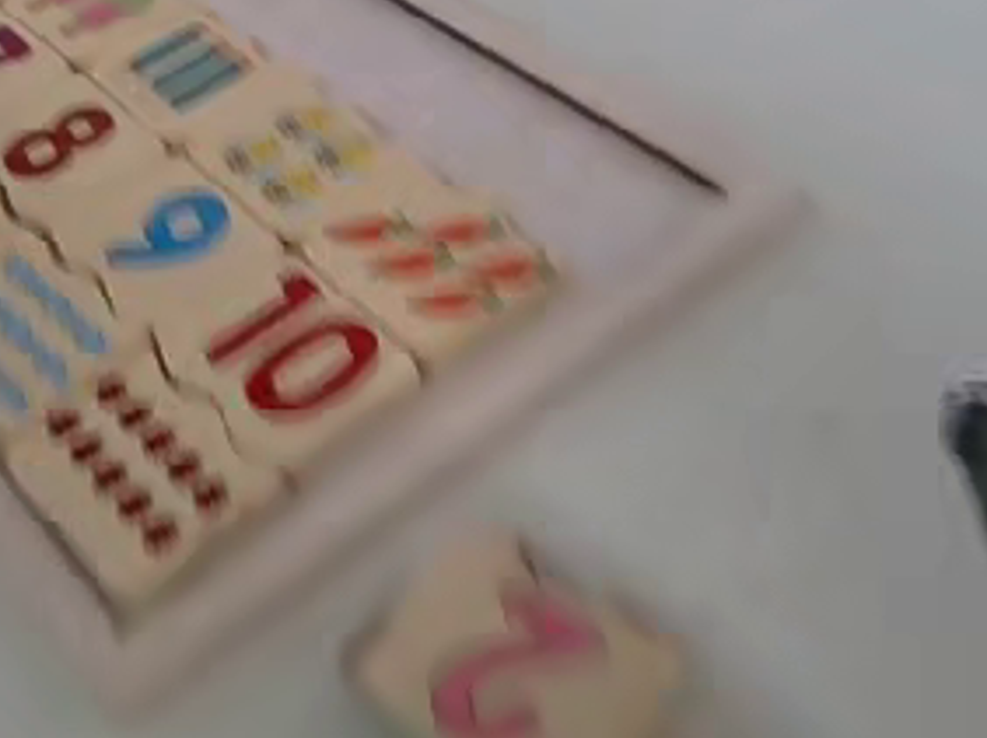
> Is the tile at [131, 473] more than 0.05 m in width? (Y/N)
N
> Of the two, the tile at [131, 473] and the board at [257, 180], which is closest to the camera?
the tile
